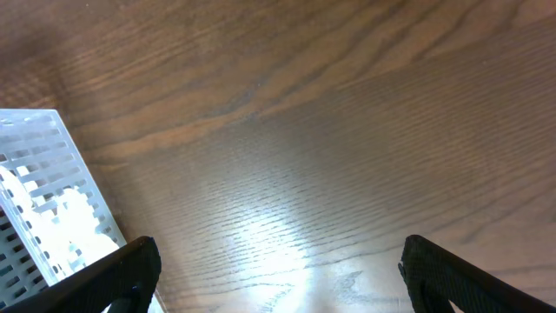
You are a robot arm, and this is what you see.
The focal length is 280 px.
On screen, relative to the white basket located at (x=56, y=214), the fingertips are lower.
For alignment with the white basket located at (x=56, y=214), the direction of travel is left.
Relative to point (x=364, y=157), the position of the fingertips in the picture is lower.
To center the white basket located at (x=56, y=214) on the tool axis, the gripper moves 19.0 cm to the left and 7.6 cm down.
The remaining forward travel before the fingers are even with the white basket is 12.6 cm.
